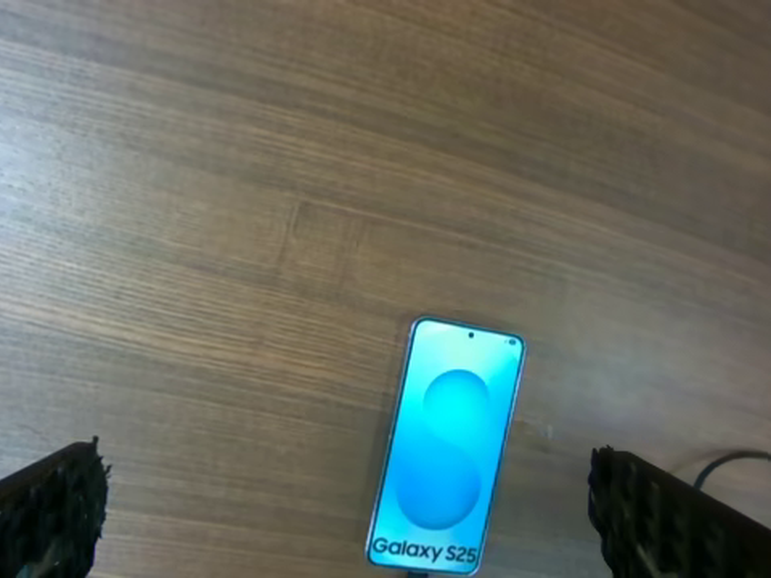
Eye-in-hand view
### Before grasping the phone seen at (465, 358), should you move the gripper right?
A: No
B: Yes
B: Yes

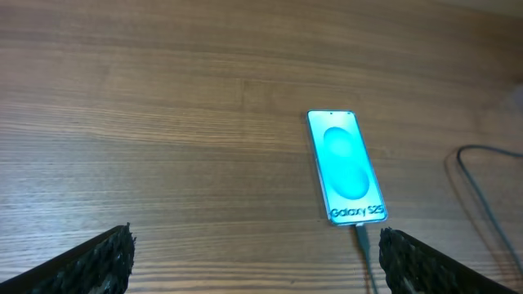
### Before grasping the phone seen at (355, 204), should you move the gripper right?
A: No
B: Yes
B: Yes

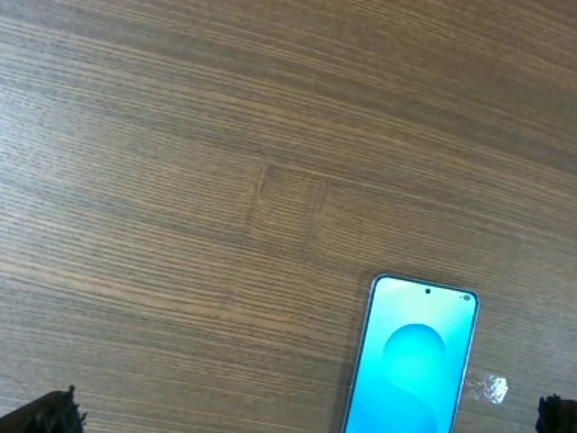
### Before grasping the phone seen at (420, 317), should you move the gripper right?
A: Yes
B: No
A: Yes

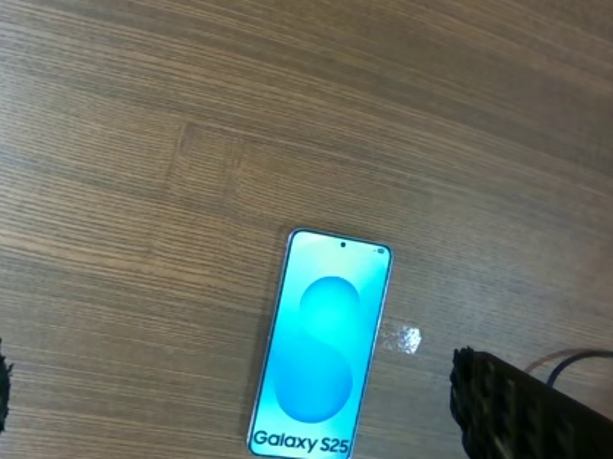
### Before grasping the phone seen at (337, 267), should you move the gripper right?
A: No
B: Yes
B: Yes

